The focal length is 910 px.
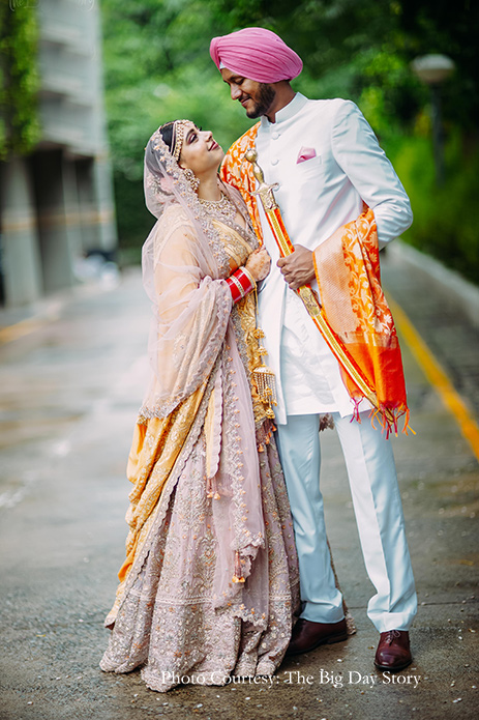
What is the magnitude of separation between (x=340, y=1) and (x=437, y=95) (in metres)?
5.97

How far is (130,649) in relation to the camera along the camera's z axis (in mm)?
3430

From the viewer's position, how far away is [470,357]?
32.0 ft

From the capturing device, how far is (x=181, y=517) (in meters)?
3.33

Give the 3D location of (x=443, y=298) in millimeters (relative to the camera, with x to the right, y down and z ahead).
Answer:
(3339, -1000, 14898)

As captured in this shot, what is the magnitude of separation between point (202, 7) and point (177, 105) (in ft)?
57.3

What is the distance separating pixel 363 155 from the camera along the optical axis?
322 centimetres

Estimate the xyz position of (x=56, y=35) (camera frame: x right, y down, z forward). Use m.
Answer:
(-4.89, -8.65, 24.28)

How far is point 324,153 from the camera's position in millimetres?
3285

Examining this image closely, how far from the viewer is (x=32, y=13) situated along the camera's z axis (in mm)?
21781

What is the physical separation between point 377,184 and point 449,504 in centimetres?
264

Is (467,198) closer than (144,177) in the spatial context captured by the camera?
No

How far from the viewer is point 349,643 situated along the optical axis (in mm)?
3609

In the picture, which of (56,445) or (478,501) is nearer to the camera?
(478,501)

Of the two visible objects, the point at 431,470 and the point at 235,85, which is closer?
the point at 235,85

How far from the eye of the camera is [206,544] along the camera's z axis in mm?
3355

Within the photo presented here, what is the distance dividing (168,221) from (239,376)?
0.63 m

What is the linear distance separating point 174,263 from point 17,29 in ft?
63.5

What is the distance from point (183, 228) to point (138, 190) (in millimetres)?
33343

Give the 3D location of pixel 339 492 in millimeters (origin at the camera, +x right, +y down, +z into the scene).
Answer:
(629, 830, 5699)

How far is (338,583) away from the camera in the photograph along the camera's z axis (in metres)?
4.14

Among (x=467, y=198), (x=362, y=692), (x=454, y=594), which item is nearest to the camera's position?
(x=362, y=692)

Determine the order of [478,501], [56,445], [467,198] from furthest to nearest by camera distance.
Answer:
[467,198]
[56,445]
[478,501]
